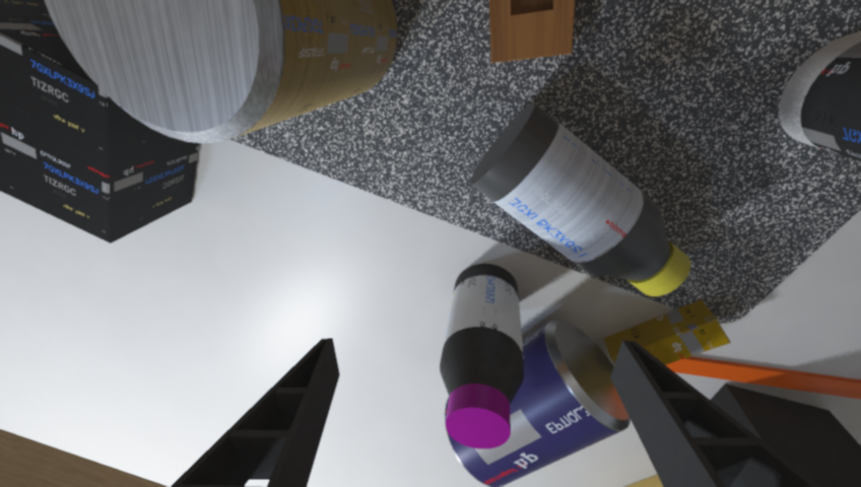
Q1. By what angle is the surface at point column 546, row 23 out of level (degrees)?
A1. 0°

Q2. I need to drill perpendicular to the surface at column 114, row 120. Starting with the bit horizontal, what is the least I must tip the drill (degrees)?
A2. 0°

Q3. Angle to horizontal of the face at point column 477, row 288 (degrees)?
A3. 90°

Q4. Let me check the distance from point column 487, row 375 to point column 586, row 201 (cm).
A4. 9.5 centimetres

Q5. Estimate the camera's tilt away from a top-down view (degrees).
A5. 31°

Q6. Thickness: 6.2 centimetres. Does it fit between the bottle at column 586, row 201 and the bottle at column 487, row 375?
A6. No

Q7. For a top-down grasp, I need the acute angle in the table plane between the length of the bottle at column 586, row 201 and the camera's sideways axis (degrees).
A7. 35°

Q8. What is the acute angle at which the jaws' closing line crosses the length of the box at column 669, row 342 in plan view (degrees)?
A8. 39°

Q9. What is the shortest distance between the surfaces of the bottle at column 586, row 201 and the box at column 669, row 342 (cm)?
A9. 4.6 centimetres

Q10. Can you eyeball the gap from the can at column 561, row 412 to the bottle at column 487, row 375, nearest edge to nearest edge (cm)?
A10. 1.1 centimetres

